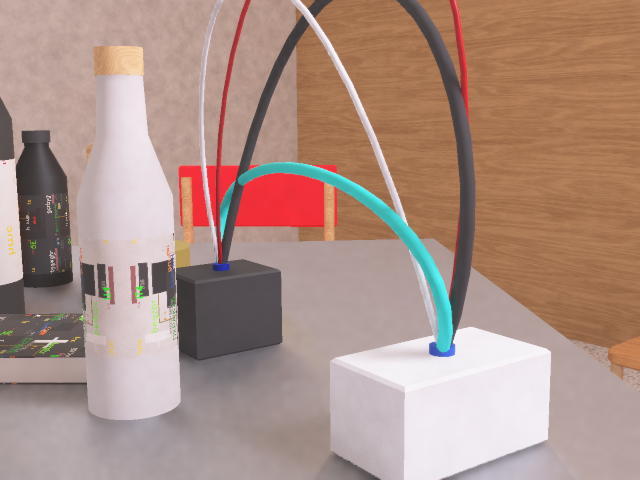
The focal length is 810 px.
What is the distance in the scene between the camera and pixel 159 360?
512 mm

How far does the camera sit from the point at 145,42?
13.211 ft

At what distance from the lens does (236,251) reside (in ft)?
3.631

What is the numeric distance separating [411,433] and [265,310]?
270 mm

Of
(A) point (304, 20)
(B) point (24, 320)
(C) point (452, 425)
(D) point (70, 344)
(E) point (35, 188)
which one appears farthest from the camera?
(E) point (35, 188)

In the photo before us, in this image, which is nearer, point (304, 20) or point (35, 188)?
point (304, 20)

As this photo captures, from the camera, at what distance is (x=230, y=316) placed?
637mm

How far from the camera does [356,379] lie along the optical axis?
0.429 metres

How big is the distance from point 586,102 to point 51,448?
3.185 m

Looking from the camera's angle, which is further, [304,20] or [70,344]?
[70,344]

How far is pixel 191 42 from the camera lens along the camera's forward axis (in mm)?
4198

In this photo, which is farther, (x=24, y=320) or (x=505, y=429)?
(x=24, y=320)

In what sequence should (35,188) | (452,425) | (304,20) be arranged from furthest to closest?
(35,188)
(304,20)
(452,425)

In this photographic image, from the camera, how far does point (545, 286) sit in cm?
356.5

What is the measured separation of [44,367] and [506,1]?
3344 mm

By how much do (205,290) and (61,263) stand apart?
1.129ft

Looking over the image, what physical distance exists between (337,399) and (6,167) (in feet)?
1.386

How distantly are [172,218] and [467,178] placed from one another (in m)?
0.203

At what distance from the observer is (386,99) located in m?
4.162

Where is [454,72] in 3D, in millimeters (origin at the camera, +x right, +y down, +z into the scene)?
(69, -86, 415)

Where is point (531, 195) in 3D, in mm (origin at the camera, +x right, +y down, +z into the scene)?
(934, -197, 3566)

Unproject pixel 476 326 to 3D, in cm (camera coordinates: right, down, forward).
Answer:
(13.9, 7.7, 71.8)

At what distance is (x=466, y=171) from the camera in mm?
407
